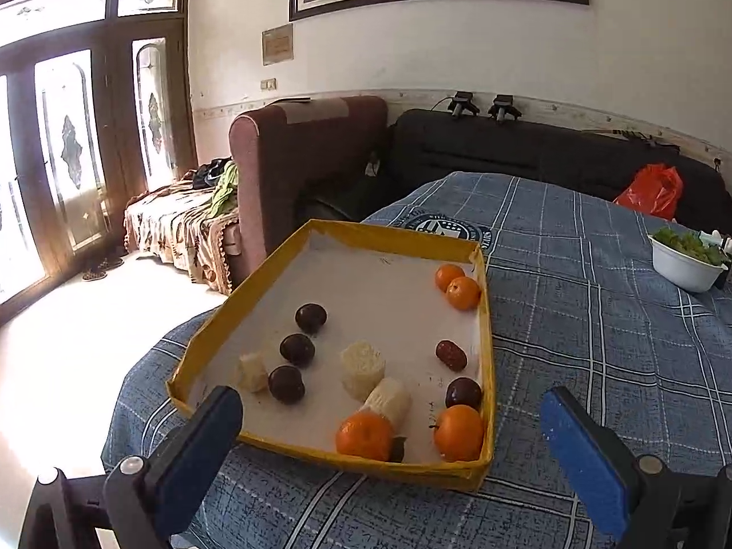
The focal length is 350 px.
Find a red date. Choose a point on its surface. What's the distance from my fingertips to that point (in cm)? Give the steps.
Where the fingertips would meet: at (390, 376), depth ≈ 13.1 cm
Red date: at (451, 355), depth ≈ 29.2 cm
Forward = object depth - fingertip depth = 29.2 - 13.1 = 16.1 cm
Right of the fingertips ≈ 5.1 cm
Down from the fingertips ≈ 2.5 cm
Distance = √(forward² + right² + down²) = √(16.1² + 5.1² + 2.5²) = 17.1 cm
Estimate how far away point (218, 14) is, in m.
2.046
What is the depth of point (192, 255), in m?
1.746
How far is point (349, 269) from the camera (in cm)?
42.9
